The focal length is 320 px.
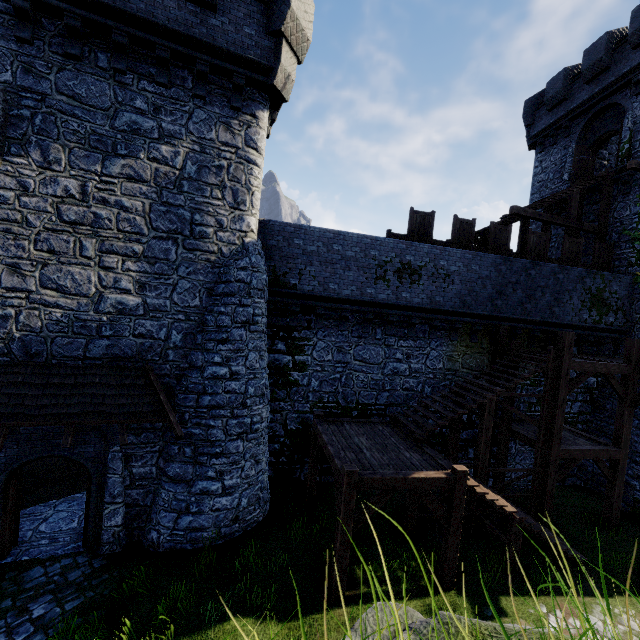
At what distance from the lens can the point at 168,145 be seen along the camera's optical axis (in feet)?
29.7

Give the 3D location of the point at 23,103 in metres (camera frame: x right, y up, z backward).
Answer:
(-7.28, 5.32, -7.86)

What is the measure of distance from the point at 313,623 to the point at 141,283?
9418 millimetres

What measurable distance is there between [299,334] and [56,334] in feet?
24.4

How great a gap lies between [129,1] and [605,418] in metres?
23.2

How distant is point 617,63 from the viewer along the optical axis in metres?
16.6

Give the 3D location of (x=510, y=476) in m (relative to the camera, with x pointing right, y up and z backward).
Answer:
(8.91, -7.32, -14.96)

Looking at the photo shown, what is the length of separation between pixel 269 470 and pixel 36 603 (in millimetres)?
7005

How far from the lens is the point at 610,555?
10227 millimetres

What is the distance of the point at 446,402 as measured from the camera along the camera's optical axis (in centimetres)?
1130

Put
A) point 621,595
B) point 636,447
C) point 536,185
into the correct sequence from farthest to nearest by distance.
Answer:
point 536,185 > point 636,447 > point 621,595

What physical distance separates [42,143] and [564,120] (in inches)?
1028

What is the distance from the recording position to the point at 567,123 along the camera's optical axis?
19578mm

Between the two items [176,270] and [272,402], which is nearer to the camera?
[176,270]

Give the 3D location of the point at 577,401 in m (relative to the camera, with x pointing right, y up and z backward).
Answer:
(12.48, -3.95, -15.51)

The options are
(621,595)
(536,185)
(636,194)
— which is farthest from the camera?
(536,185)

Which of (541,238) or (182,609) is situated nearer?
(182,609)

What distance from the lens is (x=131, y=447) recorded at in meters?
9.23

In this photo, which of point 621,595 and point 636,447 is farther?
point 636,447

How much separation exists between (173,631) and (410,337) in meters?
11.3

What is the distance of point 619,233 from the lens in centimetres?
1594

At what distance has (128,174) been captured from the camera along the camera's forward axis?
345 inches

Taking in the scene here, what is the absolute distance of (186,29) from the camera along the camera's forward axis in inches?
339
